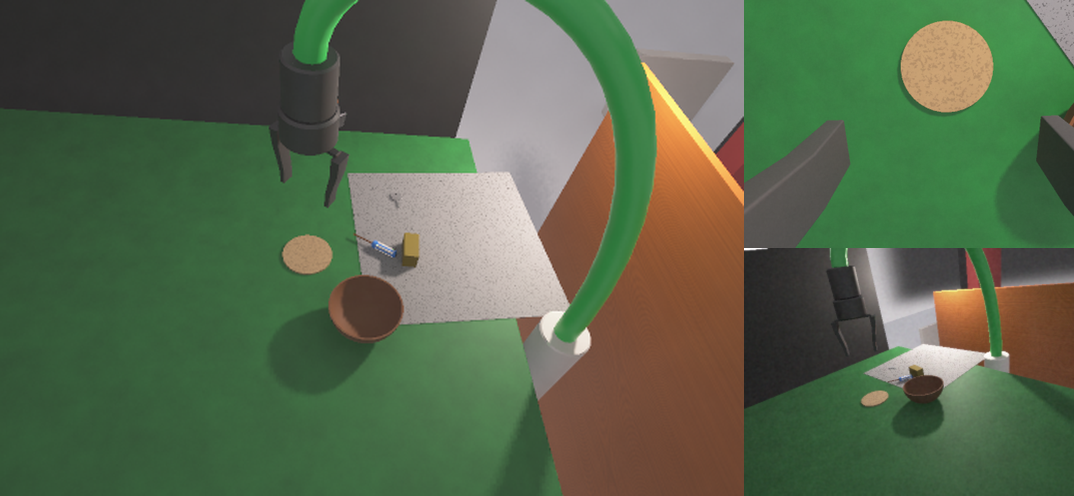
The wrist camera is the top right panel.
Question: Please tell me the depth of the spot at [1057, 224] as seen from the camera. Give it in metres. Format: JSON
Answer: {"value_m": 0.318}

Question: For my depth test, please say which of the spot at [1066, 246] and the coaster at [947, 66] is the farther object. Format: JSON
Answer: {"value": "spot at [1066, 246]"}

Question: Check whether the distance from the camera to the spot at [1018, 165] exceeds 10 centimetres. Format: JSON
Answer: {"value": true}

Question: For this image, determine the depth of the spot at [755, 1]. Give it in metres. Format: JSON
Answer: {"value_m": 0.267}

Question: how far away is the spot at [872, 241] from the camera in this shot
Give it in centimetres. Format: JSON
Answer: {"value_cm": 36.5}

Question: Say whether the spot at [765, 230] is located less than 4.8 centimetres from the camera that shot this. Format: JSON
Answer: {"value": false}

